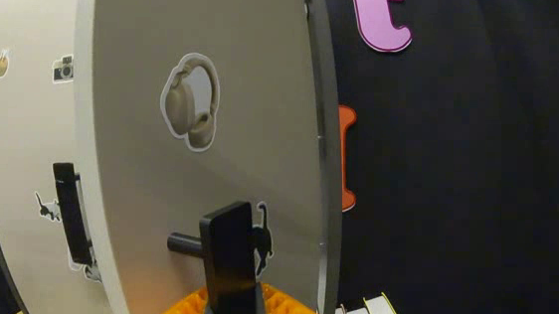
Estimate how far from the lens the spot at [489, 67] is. The spot at [489, 67] sits about 32.3 in away.
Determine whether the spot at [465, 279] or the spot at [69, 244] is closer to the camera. the spot at [69, 244]
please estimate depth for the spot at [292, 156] Around 11.7 in.
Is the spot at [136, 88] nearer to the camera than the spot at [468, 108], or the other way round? The nearer one is the spot at [136, 88].
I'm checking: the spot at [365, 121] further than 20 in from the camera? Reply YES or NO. YES
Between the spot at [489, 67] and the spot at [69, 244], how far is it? About 45.2 in.
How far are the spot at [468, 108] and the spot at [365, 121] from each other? About 13.6 in.
